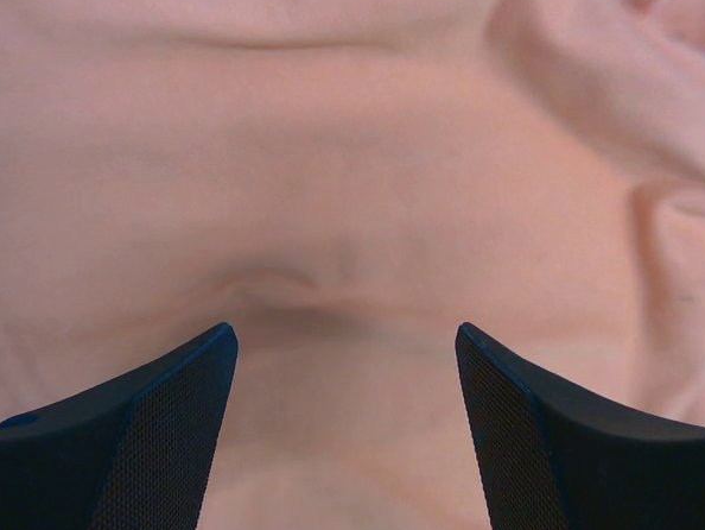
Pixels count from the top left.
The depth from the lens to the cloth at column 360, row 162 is 0.18 metres.
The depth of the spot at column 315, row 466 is 0.20 metres.
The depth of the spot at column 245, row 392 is 0.19 metres.
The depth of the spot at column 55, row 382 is 0.17 metres.
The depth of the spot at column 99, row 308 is 0.17 metres.
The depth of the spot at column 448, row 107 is 0.19 metres.
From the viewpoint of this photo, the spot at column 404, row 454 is 0.21 metres away.
